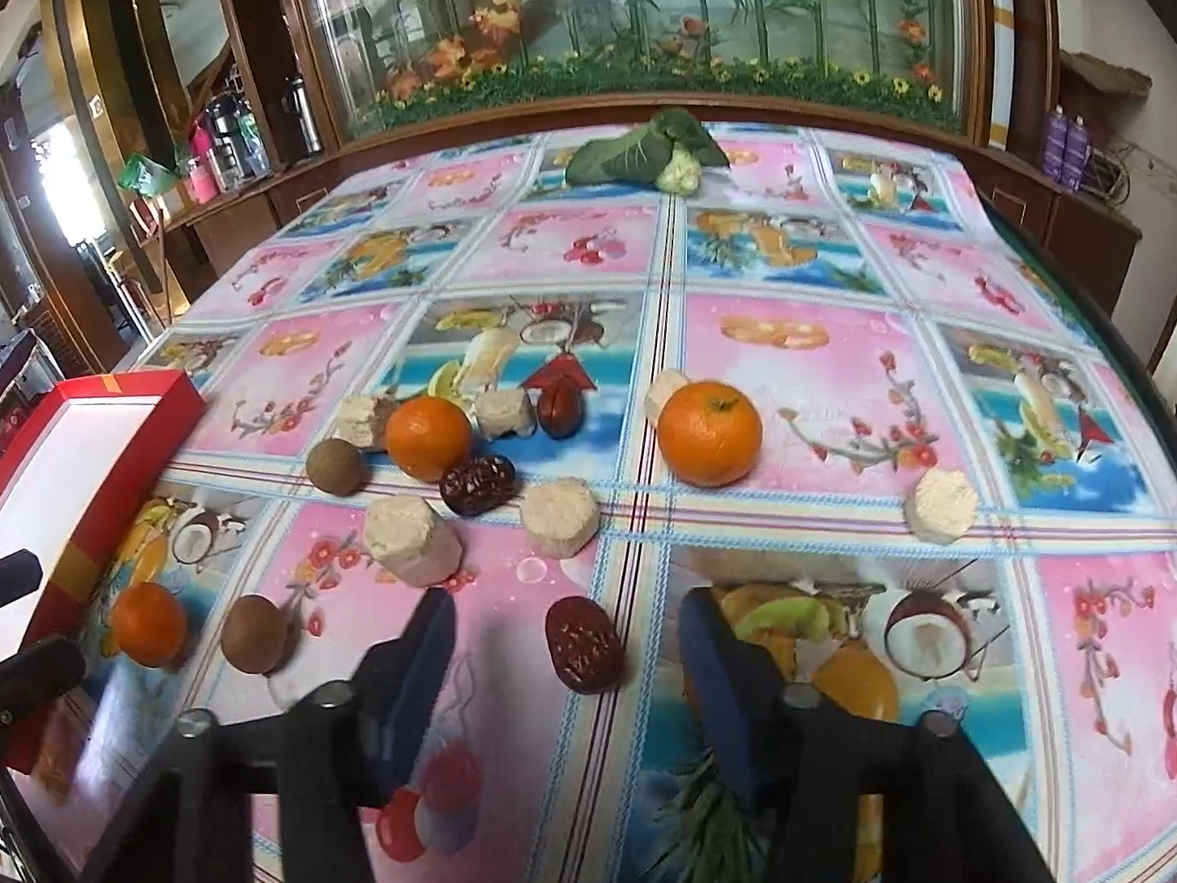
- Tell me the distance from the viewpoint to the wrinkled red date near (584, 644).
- 0.122 m or so.
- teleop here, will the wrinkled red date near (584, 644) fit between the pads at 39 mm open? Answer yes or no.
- Yes.
